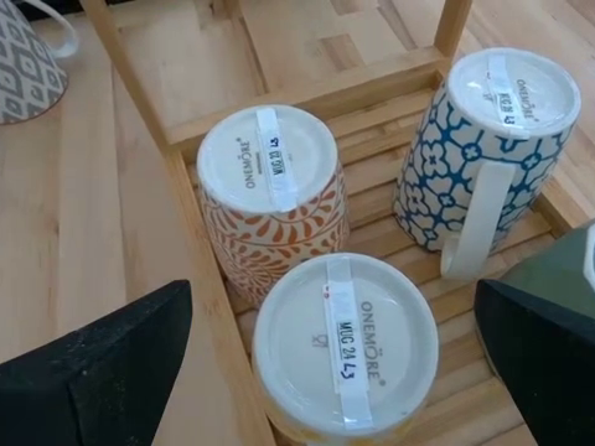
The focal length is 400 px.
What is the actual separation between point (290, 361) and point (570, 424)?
3.42 inches

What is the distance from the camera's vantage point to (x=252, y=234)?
18.0 centimetres

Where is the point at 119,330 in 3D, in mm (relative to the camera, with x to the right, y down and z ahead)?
(-34, 20, 76)

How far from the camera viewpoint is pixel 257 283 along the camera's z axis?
21.4cm

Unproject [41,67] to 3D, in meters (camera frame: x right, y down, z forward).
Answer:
(-0.219, -0.133, 0.345)

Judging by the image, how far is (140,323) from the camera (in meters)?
0.08

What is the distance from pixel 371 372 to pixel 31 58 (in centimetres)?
36.6

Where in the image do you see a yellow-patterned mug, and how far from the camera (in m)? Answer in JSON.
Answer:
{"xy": [343, 341], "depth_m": 0.141}

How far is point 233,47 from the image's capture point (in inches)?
15.46

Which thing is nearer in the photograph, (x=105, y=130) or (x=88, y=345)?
(x=88, y=345)

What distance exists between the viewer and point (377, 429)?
0.13 metres

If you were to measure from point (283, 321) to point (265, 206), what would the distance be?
0.05 meters

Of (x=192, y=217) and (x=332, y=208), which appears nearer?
(x=332, y=208)

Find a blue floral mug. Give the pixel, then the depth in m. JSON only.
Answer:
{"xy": [490, 143], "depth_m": 0.190}

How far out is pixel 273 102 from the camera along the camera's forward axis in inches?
12.59

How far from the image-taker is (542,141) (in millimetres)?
186

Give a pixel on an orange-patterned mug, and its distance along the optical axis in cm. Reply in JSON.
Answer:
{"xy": [273, 186], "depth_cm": 17.5}

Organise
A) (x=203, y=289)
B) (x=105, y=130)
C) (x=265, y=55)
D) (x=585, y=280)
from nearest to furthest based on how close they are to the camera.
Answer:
(x=585, y=280) → (x=203, y=289) → (x=105, y=130) → (x=265, y=55)

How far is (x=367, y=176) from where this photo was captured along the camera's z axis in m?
0.30

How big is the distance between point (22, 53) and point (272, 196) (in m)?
0.29
